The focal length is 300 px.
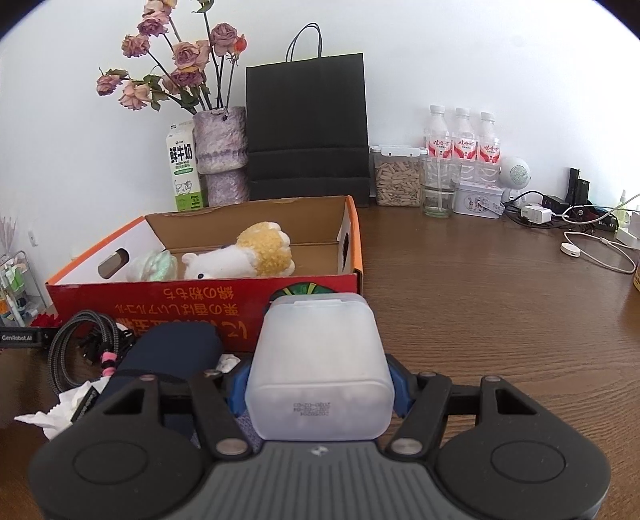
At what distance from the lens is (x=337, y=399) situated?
0.091 meters

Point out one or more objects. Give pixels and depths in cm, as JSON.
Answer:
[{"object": "plush sheep", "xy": [240, 260], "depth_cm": 28.8}, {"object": "cardboard box", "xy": [200, 310], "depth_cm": 21.3}]

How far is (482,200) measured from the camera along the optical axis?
1.689ft

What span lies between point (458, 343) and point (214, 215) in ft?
1.173

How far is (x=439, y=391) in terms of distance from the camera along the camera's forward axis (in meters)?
0.081

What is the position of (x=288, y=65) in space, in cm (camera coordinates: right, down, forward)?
(-6.5, -45.8, 47.9)

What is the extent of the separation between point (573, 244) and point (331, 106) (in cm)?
52.8

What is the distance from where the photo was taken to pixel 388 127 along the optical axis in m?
0.596

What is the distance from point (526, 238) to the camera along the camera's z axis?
1.403 feet

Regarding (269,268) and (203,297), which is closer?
(203,297)

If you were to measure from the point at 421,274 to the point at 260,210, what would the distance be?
0.758 ft

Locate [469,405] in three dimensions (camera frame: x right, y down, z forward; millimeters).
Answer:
(48, 38, 82)

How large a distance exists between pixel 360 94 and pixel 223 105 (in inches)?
11.53

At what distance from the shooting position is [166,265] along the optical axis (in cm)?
29.9

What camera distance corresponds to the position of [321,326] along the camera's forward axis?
121 mm

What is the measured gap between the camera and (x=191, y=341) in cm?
18.3

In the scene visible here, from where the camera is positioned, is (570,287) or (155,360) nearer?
(155,360)

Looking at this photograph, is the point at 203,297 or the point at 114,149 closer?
the point at 203,297
